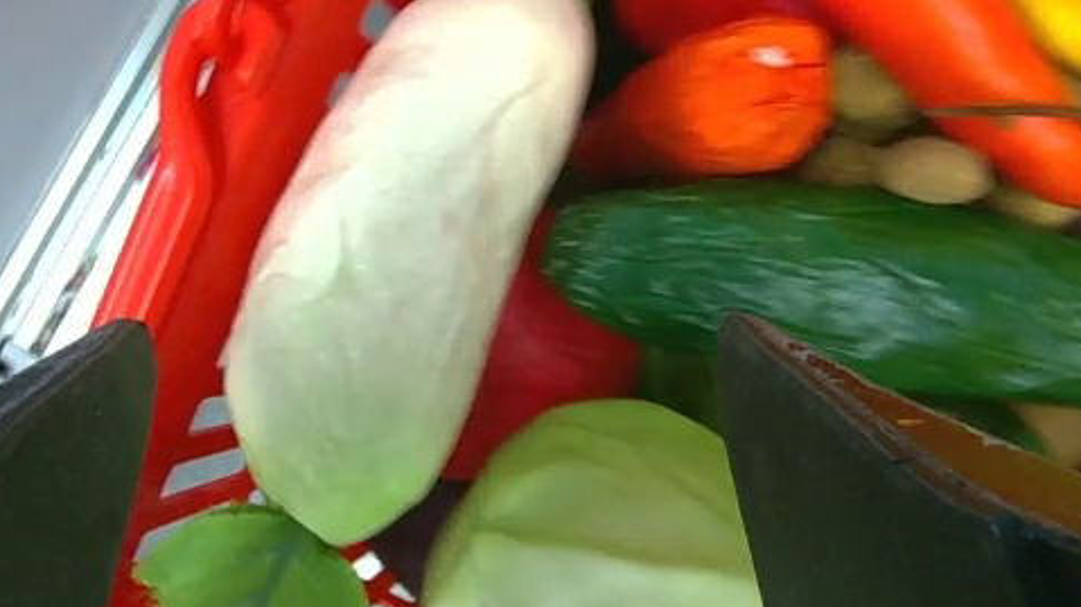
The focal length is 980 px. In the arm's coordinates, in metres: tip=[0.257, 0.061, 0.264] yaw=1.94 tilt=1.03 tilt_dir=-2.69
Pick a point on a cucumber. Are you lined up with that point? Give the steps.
Cucumber: pixel (897, 298)
Spot straight below the gripper: (458, 343)
Gap right in the image ≈ 0.090 m
Gap up in the image ≈ 0.009 m
Image right, in the arm's axes = (cos(yaw), sin(yaw)) = (cos(1.94), sin(1.94)) = (-0.361, 0.933)
Image up, in the arm's axes = (-sin(yaw), cos(yaw)) = (-0.933, -0.361)
Move = gap right × image right + gap up × image up = 0.090 × (-0.361, 0.933) + 0.009 × (-0.933, -0.361) = (-0.041, 0.081) m
Target = tip + move = (0.257, 0.061) + (-0.041, 0.081) = (0.216, 0.142) m
Distance to move = √((-0.041)² + 0.081²) = 0.091 m
Lined up (within 0.02 m)? 0.091 ≥ 0.02, so no
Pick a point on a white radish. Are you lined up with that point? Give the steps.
White radish: pixel (409, 240)
Spot straight below the gripper: (458, 343)
Gap right in the image ≈ -0.008 m
Gap up in the image ≈ 0.019 m
Image right, in the arm's axes = (cos(yaw), sin(yaw)) = (cos(1.94), sin(1.94)) = (-0.361, 0.933)
Image up, in the arm's axes = (-sin(yaw), cos(yaw)) = (-0.933, -0.361)
Move = gap right × image right + gap up × image up = -0.008 × (-0.361, 0.933) + 0.019 × (-0.933, -0.361) = (-0.015, -0.014) m
Target = tip + move = (0.257, 0.061) + (-0.015, -0.014) = (0.242, 0.047) m
Distance to move = √((-0.015)² + (-0.014)²) = 0.021 m
Lined up (within 0.02 m)? 0.021 ≥ 0.02, so no
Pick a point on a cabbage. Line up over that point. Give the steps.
Cabbage: pixel (590, 599)
Spot straight below the gripper: (458, 343)
Gap right in the image ≈ 0.023 m
Gap up in the image ≈ -0.042 m
Image right, in the arm's axes = (cos(yaw), sin(yaw)) = (cos(1.94), sin(1.94)) = (-0.361, 0.933)
Image up, in the arm's axes = (-sin(yaw), cos(yaw)) = (-0.933, -0.361)
Move = gap right × image right + gap up × image up = 0.023 × (-0.361, 0.933) + (-0.042) × (-0.933, -0.361) = (0.031, 0.037) m
Target = tip + move = (0.257, 0.061) + (0.031, 0.037) = (0.288, 0.098) m
Distance to move = √(0.031² + 0.037²) = 0.048 m
Lined up already (within 0.02 m)? 0.048 ≥ 0.02, so no
